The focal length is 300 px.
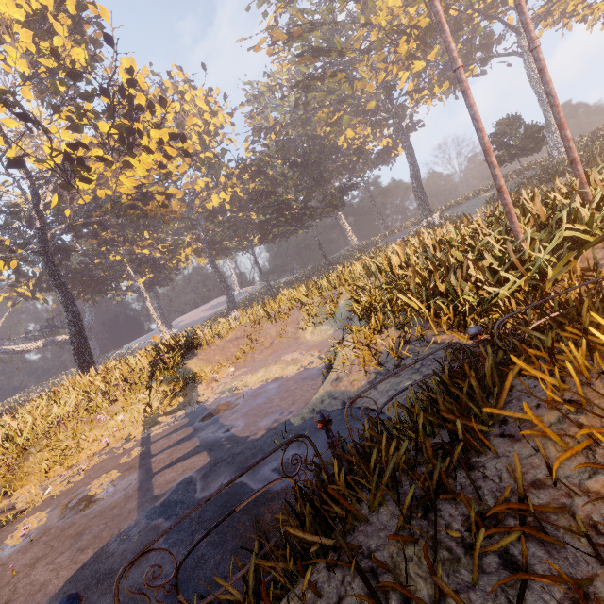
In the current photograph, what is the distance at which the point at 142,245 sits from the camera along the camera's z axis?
43.0m

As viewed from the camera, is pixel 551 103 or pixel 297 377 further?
pixel 297 377

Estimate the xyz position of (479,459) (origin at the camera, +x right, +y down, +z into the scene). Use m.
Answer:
(1.19, 1.05, 2.03)

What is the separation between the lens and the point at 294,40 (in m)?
39.3

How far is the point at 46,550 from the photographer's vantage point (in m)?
5.19

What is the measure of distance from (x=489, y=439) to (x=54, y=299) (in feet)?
226

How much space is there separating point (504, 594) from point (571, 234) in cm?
684

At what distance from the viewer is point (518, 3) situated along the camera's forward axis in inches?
252

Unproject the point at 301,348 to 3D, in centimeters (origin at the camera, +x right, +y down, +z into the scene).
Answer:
(-2, 183, 1184)

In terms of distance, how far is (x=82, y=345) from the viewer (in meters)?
21.4

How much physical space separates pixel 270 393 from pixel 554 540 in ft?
26.4

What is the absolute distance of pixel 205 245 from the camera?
4734cm

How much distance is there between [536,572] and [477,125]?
713 cm

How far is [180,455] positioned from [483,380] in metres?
6.79

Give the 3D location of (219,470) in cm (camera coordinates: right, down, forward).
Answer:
(-152, 310, 556)

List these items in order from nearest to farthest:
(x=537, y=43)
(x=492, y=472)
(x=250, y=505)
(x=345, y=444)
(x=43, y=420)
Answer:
(x=492, y=472) < (x=250, y=505) < (x=345, y=444) < (x=537, y=43) < (x=43, y=420)

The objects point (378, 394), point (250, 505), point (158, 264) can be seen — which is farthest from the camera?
point (158, 264)

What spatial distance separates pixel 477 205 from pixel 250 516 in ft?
125

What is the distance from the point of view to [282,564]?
7.30 ft

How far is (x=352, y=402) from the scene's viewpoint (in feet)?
9.54

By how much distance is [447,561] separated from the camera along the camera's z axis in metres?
1.55

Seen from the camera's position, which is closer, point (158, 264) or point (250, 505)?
point (250, 505)
